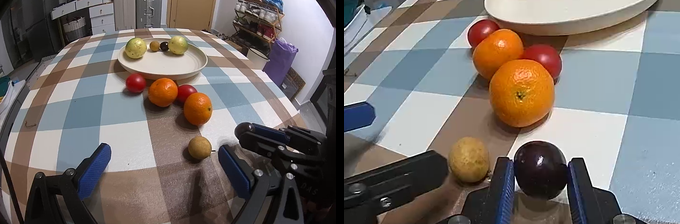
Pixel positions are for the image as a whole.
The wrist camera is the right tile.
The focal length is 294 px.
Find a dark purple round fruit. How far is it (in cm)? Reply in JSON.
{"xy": [541, 171], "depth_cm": 11.5}
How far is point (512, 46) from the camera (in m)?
0.212
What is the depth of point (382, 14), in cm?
82.0
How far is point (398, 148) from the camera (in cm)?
21.1
